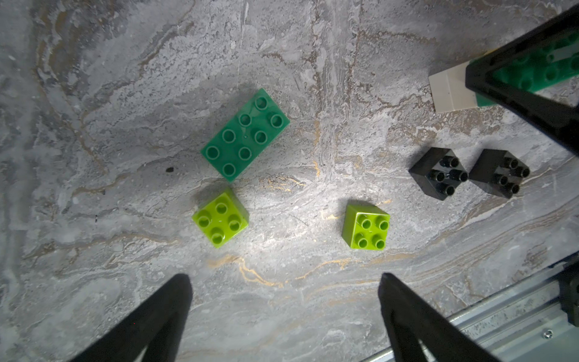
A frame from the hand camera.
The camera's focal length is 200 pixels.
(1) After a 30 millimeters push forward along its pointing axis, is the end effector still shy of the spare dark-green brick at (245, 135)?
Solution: Yes
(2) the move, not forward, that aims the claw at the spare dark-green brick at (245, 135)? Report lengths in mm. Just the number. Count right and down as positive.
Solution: (-29, -45)
